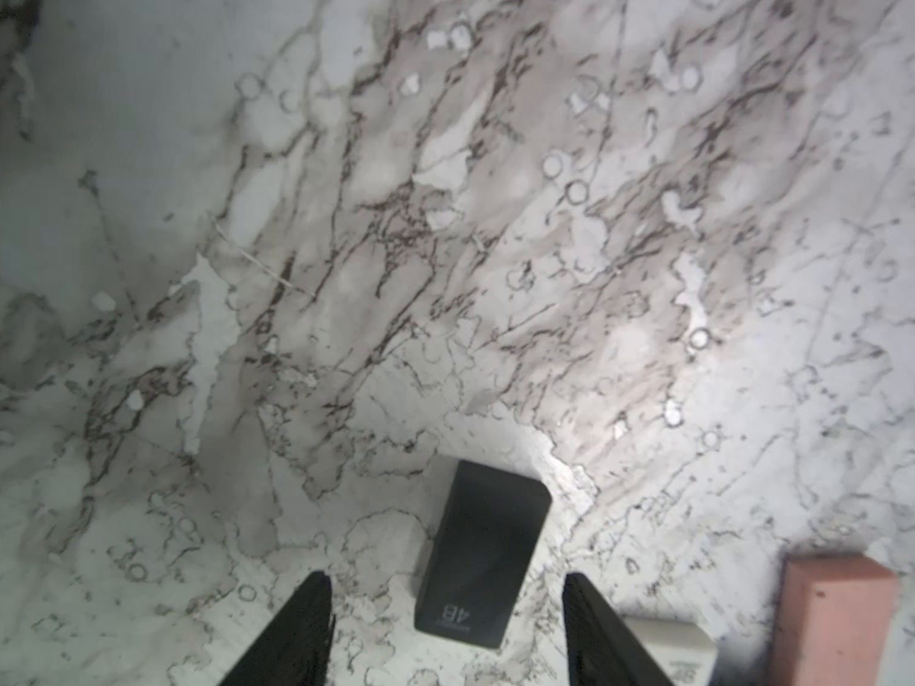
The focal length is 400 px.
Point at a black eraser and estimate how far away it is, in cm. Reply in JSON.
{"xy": [496, 503], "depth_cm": 10.1}
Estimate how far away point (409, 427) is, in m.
0.10
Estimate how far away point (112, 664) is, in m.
0.12
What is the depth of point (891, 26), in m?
0.08
